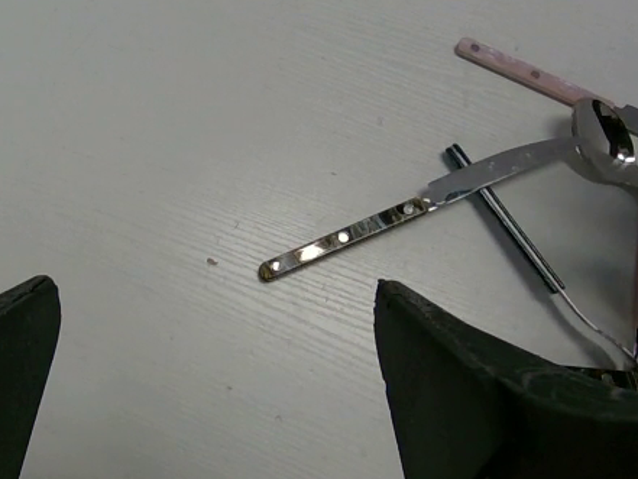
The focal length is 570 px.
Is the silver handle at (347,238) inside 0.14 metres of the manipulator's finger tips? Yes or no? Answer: no
